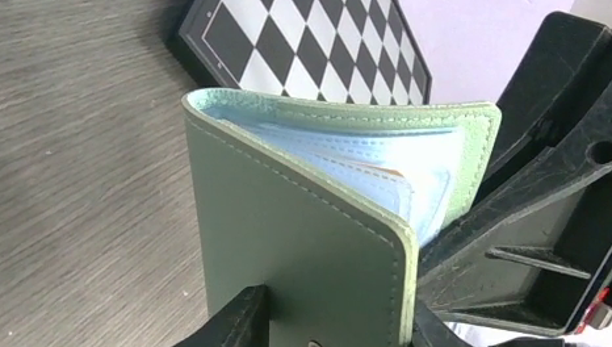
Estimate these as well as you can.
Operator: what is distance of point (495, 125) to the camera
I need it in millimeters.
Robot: ~143 millimeters
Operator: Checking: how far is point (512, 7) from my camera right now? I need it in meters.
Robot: ~0.671 meters
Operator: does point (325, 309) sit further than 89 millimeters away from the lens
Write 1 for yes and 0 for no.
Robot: 1
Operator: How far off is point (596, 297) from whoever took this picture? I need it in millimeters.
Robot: ~186 millimeters
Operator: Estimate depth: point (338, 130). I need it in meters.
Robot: ~0.133 meters
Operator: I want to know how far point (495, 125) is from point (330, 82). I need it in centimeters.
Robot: ~31.6 centimeters
